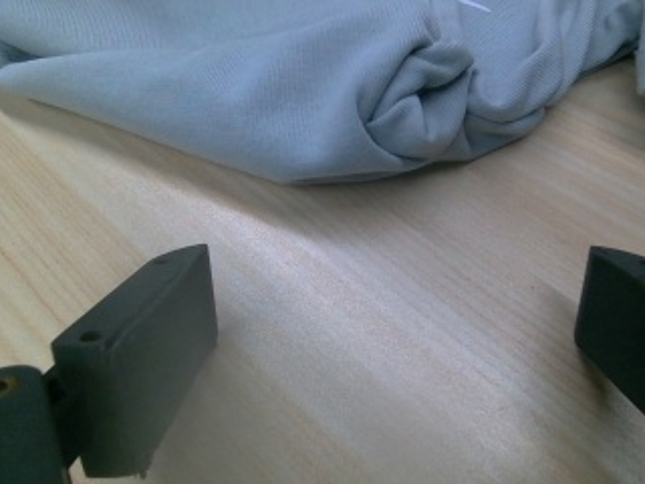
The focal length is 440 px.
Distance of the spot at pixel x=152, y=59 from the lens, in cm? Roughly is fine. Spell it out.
Twelve centimetres
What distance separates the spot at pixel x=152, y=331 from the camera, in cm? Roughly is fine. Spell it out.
Seven centimetres
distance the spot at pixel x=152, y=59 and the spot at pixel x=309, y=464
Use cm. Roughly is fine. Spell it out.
Ten centimetres
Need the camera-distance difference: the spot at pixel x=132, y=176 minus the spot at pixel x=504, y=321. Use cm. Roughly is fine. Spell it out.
Three centimetres
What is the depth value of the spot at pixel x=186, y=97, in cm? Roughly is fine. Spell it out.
Eleven centimetres
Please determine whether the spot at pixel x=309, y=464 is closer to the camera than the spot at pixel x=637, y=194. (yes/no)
Yes
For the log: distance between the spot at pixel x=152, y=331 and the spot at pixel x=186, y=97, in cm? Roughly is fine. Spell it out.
Six centimetres
